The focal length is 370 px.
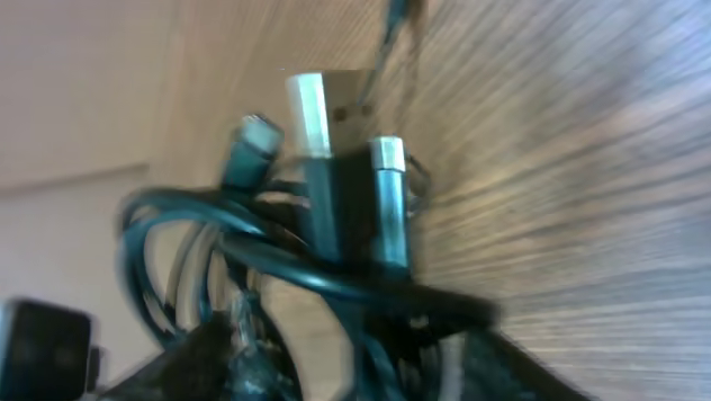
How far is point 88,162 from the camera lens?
27.83 inches

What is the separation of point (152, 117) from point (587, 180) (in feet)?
2.312

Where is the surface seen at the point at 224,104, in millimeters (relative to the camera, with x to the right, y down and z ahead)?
(-158, -116, 438)

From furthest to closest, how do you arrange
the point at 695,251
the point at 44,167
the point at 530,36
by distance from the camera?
the point at 44,167 > the point at 530,36 > the point at 695,251

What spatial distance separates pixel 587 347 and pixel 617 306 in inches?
1.23

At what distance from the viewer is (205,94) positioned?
0.473 m

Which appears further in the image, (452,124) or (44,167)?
(44,167)

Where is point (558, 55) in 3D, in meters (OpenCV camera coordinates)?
(0.092, -0.066, 0.164)

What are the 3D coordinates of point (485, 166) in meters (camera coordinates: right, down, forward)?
(0.074, -0.019, 0.207)

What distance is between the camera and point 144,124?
67.5 cm

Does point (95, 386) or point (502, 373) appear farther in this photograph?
point (95, 386)

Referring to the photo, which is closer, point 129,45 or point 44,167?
point 129,45

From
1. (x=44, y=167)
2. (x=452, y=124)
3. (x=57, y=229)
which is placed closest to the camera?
(x=452, y=124)

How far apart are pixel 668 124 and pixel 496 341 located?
0.130 m

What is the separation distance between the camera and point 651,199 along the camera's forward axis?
0.505ft

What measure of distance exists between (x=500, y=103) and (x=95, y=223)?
2.847 feet

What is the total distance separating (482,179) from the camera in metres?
0.210

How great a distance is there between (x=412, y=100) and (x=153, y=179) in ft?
2.584

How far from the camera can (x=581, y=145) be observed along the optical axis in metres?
0.168

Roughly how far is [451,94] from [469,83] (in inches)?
0.50

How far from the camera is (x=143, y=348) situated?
29.90 inches

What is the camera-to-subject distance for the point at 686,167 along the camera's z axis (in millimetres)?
143

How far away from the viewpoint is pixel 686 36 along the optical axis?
0.435 ft
